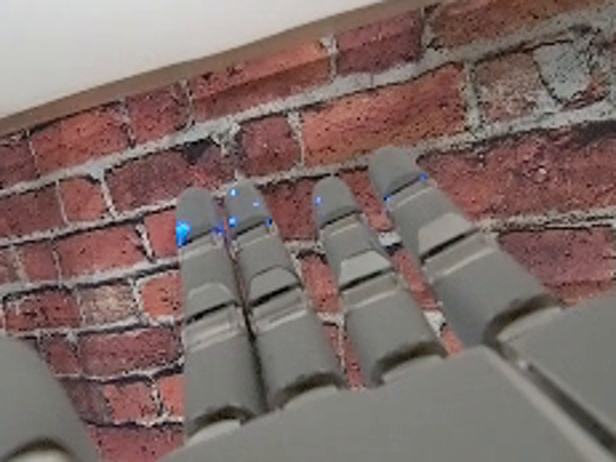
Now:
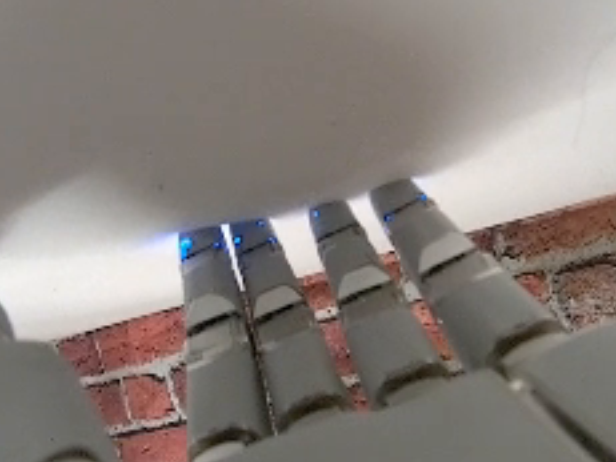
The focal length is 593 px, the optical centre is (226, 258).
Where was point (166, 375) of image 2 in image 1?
[100, 176]
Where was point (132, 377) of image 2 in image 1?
[67, 180]
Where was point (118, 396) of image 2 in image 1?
[54, 200]
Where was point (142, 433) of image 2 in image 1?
[78, 235]
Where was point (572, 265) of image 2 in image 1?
[490, 55]
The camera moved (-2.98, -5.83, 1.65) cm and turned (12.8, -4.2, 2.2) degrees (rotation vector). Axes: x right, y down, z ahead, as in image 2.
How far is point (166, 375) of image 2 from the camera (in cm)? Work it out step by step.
In image 1: (100, 176)
Lens distortion: small, but non-square pixels can throw off triangulation
Depth by eye ≈ 79.8 cm
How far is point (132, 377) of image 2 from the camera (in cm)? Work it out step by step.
In image 1: (67, 180)
Lens distortion: small, but non-square pixels can throw off triangulation
Depth by eye ≈ 84.2 cm
